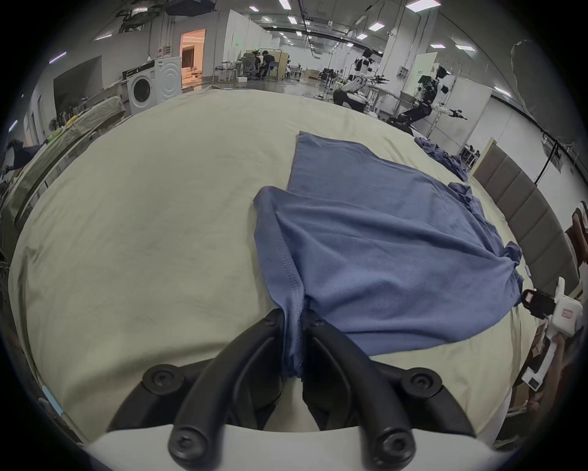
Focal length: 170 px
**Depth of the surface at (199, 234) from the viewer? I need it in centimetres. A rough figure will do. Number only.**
13

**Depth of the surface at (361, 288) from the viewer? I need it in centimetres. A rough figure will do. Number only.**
14

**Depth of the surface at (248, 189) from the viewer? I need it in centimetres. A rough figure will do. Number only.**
17

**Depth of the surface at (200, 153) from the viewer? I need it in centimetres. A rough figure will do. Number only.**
20

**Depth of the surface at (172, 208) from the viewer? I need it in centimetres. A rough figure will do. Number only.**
14

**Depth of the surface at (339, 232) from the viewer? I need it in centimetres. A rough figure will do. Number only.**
18

